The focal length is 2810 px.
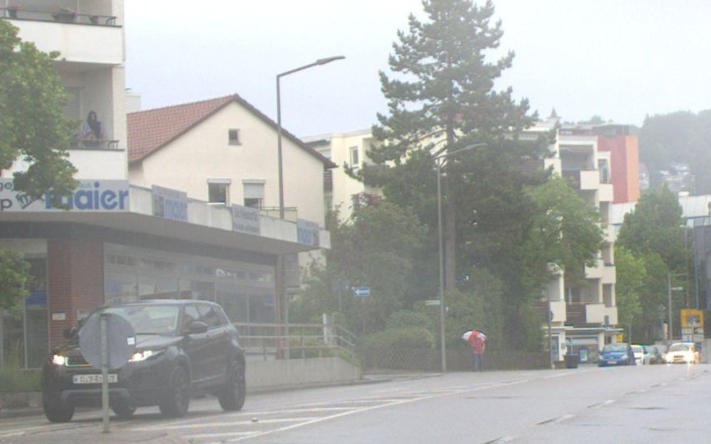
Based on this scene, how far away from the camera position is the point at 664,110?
30221 mm

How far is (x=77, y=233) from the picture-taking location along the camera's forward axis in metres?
56.6

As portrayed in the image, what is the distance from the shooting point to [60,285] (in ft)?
195

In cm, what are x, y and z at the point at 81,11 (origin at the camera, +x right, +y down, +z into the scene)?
(-627, -477, 6474)

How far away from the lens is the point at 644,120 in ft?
99.1

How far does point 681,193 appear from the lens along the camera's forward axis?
3017cm

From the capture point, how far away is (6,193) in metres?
48.0

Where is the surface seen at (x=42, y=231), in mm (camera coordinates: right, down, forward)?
(-6234, 192, 56189)

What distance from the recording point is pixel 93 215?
56.1m

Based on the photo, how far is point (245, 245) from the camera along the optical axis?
230 feet

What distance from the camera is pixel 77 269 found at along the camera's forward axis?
56950 millimetres

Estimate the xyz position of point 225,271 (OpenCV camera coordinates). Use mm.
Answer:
(-3146, 1198, 68117)
